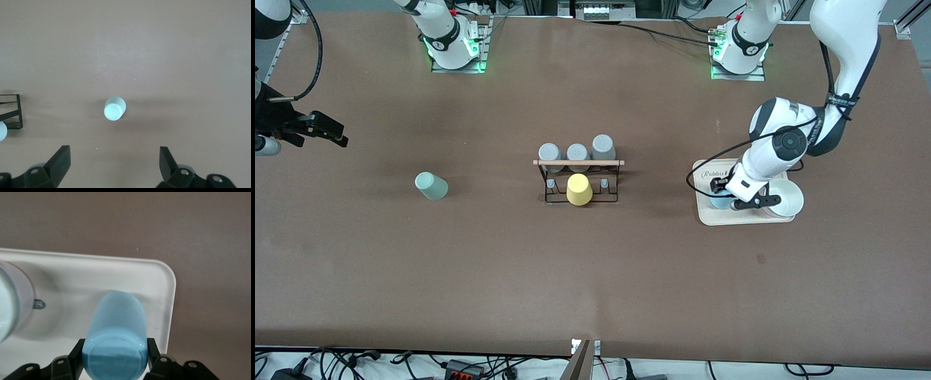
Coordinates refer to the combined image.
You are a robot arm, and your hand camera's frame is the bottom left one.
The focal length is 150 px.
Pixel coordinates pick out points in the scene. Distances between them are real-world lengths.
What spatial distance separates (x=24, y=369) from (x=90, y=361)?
1.76 inches

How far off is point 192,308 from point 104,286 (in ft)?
0.44

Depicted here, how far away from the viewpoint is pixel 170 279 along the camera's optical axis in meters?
0.22

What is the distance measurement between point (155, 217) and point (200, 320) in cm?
16.6

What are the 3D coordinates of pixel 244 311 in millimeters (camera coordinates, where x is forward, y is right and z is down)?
(229, 180, 37)

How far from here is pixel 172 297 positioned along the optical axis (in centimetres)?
22.1

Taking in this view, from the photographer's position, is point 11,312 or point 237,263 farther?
point 237,263

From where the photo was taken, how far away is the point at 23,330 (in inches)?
9.11

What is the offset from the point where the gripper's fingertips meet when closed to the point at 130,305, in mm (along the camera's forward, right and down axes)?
(7, 14, -42)

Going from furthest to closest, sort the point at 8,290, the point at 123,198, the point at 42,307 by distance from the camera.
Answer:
the point at 42,307 > the point at 123,198 > the point at 8,290

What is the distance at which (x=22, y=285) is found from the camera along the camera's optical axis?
0.620 feet

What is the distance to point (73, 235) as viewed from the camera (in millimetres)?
209

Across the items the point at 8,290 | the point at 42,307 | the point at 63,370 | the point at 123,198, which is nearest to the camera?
the point at 63,370

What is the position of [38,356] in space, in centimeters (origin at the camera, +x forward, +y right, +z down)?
(24.0, -14.1, 11.1)

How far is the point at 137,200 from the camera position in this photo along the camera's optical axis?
0.660 feet

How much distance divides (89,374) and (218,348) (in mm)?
213

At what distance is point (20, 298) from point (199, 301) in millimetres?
240

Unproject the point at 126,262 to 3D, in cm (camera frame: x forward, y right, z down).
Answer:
(21.4, 0.0, -3.6)

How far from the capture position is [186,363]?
0.11 m

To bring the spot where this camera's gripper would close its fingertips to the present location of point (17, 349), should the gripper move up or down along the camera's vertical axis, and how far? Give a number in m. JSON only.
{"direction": "down", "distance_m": 0.035}

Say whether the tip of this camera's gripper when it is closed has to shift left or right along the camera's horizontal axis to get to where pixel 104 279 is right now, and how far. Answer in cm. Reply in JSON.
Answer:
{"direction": "left", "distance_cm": 2.1}

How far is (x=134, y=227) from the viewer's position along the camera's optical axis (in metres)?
0.21

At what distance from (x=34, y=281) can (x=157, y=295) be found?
0.586ft

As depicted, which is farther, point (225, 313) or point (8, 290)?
point (225, 313)

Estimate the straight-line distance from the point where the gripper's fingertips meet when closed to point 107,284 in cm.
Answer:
8.8

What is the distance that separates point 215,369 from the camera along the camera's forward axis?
246 millimetres

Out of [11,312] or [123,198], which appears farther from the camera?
[123,198]
